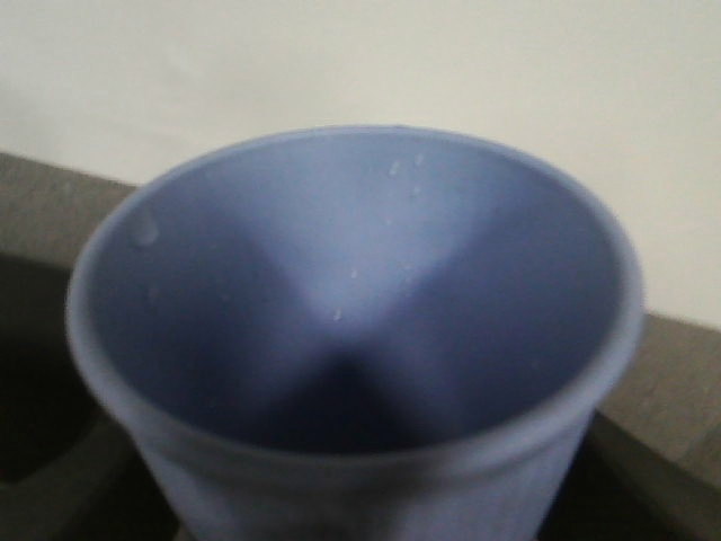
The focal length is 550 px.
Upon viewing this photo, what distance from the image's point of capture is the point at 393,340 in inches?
5.37

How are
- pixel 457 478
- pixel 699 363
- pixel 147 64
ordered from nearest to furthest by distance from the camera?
pixel 457 478, pixel 147 64, pixel 699 363

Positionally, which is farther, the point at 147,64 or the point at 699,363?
the point at 699,363

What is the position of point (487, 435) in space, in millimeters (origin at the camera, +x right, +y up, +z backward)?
(14, -20, -63)

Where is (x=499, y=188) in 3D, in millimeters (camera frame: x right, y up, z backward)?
(29, 15, -117)

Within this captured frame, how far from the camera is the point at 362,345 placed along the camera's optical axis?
0.451ft

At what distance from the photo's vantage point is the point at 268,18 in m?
0.328

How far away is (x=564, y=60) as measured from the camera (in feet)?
1.062

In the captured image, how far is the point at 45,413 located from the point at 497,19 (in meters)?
0.310

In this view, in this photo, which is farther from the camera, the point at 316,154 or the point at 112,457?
the point at 316,154

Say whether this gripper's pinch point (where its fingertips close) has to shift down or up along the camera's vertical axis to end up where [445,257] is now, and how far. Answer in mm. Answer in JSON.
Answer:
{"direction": "up", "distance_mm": 32}

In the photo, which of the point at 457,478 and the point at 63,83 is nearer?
the point at 457,478

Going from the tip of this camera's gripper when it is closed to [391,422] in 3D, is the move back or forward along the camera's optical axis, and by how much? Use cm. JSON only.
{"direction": "forward", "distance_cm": 2.1}

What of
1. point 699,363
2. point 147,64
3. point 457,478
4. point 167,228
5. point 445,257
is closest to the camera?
point 457,478

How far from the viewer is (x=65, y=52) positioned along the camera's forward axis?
355 mm

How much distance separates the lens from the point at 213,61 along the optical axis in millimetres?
347

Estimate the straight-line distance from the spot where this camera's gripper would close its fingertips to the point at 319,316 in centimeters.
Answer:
2.7

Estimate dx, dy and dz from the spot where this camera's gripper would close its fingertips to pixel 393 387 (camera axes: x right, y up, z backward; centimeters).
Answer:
(0.7, 0.0, -2.1)

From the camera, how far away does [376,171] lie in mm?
125

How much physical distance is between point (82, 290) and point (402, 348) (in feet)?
0.253

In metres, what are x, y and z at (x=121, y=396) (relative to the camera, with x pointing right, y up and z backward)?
(-0.028, -0.016, -0.065)

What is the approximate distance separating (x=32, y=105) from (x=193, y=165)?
1.114 ft

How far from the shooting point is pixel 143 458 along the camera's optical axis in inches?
2.73

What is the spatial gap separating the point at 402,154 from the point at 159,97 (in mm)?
295

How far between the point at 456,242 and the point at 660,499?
6.8 centimetres

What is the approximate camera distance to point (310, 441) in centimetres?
13.5

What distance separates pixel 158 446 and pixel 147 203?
5.4 cm
